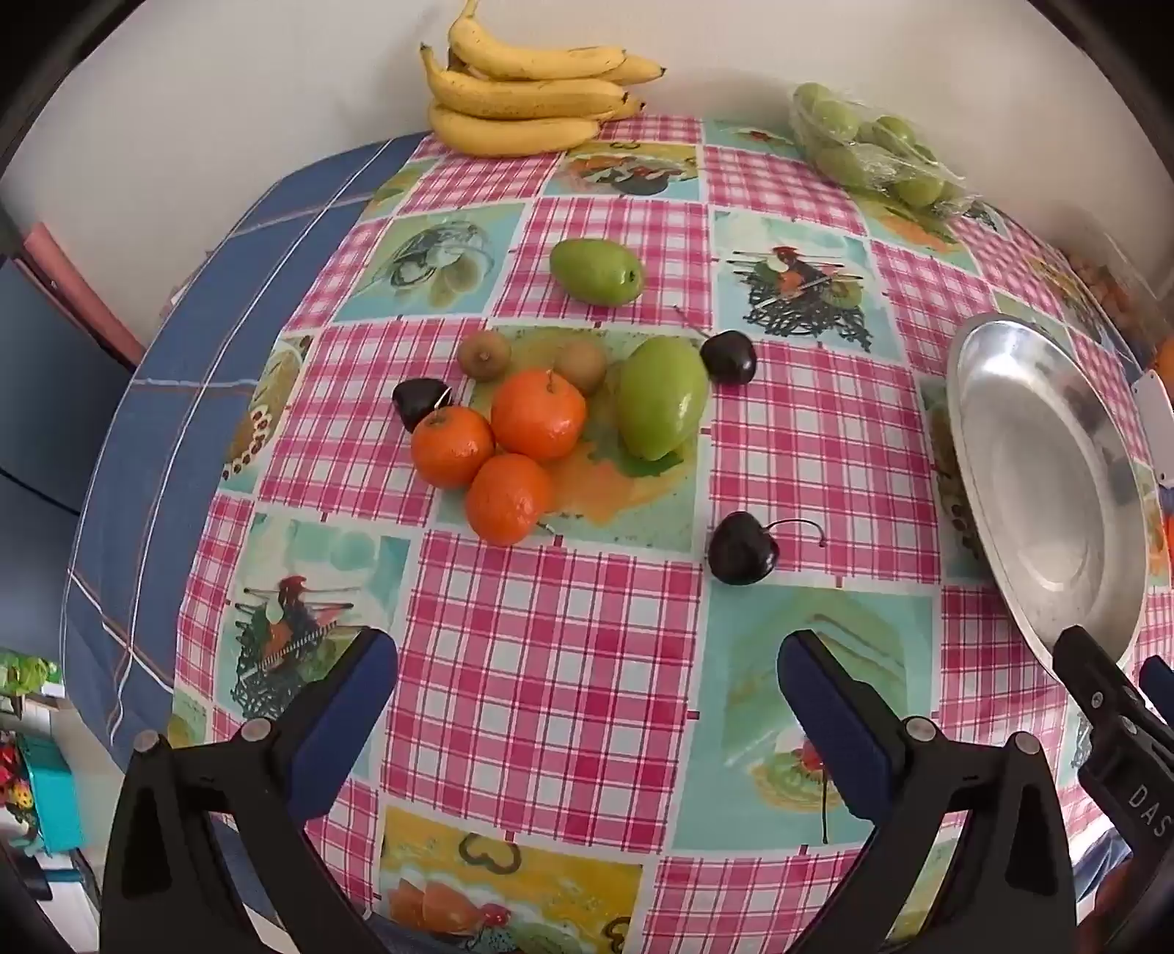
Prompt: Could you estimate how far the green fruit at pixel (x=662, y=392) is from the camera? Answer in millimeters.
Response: 176

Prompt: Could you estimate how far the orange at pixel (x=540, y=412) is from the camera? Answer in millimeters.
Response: 177

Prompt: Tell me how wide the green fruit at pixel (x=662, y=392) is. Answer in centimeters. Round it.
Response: 4

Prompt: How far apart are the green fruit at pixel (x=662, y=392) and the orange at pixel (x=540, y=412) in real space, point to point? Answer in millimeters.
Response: 50

